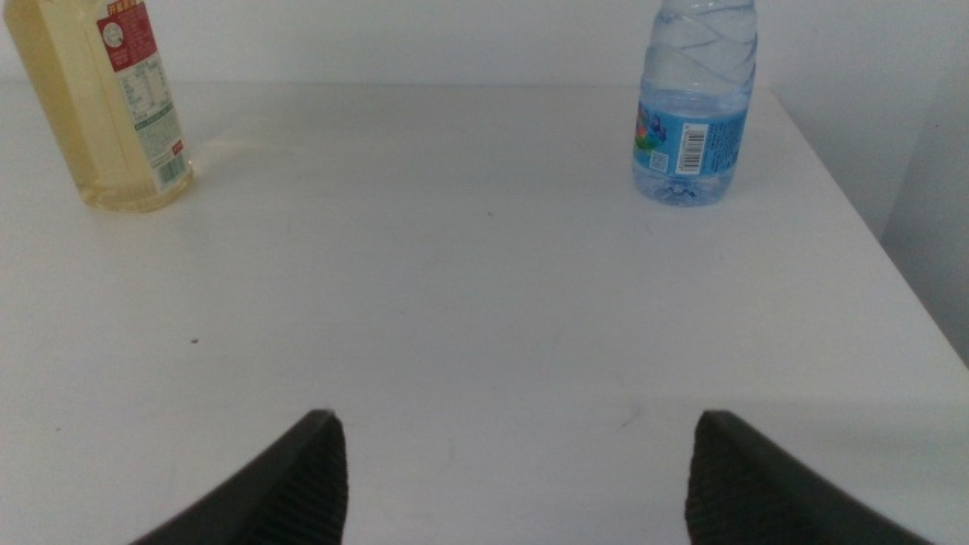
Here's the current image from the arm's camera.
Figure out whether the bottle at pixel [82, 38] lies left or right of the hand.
Left
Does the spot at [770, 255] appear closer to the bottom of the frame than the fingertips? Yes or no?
No
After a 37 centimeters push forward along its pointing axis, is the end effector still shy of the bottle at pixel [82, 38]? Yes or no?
No
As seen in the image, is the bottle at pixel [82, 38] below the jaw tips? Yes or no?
No
